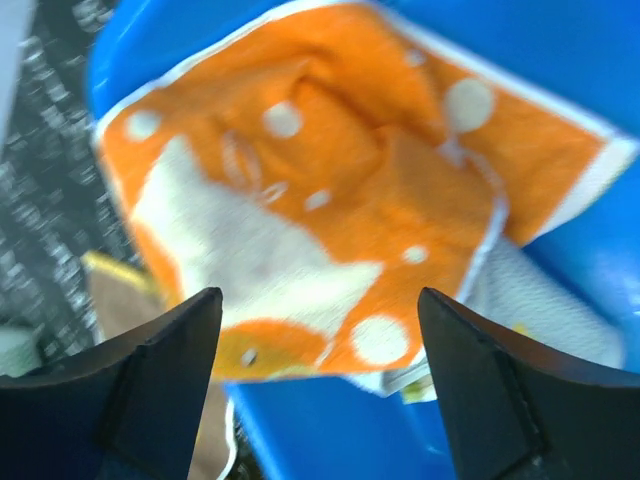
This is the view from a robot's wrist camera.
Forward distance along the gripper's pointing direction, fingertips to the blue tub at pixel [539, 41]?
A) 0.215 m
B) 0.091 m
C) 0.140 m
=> C
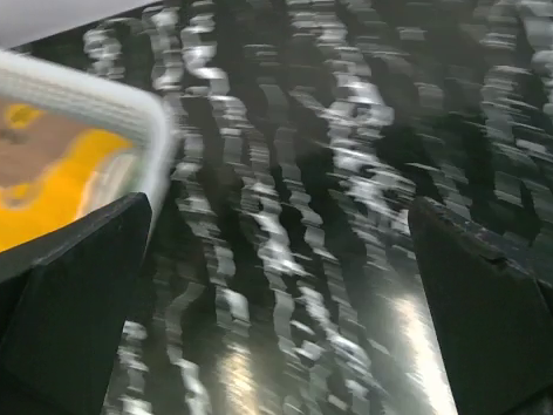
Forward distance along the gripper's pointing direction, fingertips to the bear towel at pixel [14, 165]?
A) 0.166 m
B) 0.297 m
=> A
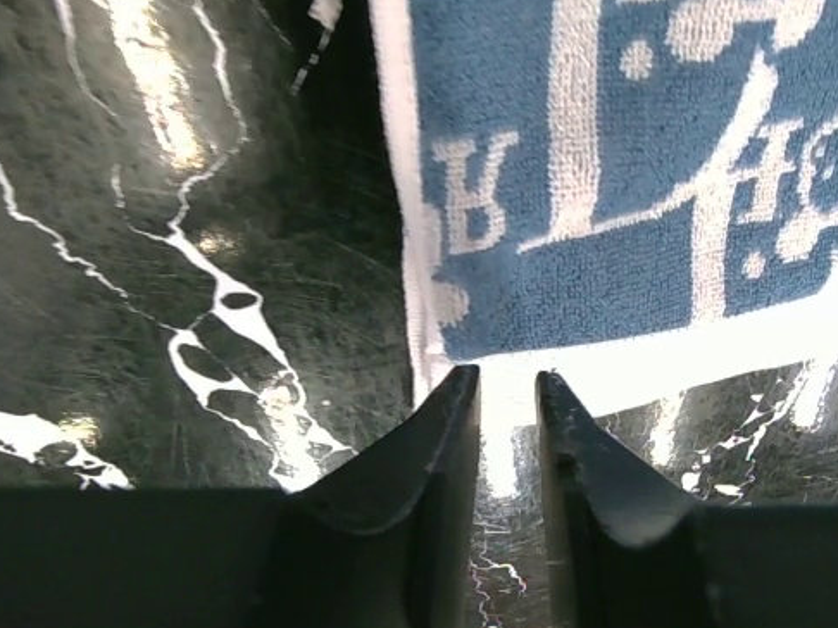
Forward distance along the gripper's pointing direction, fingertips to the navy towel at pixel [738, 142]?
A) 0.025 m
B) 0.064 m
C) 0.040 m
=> C
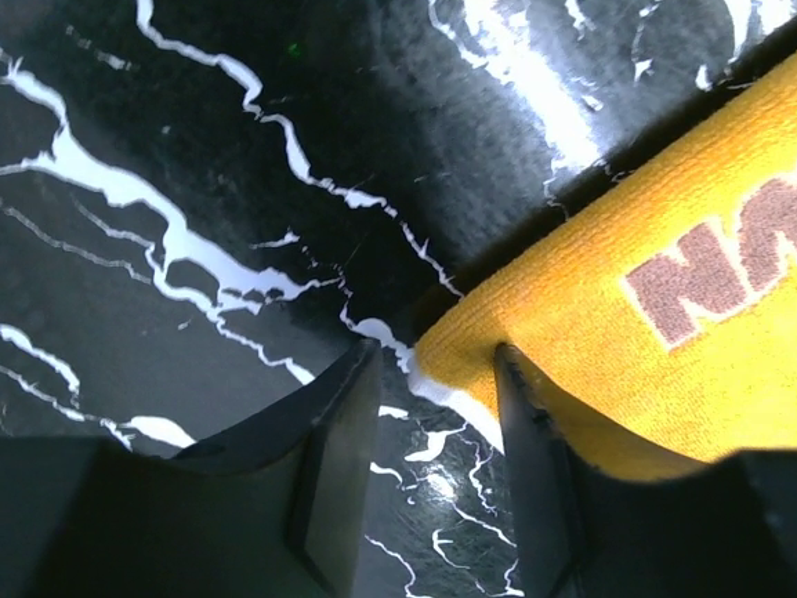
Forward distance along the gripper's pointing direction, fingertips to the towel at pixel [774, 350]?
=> 0.007 m
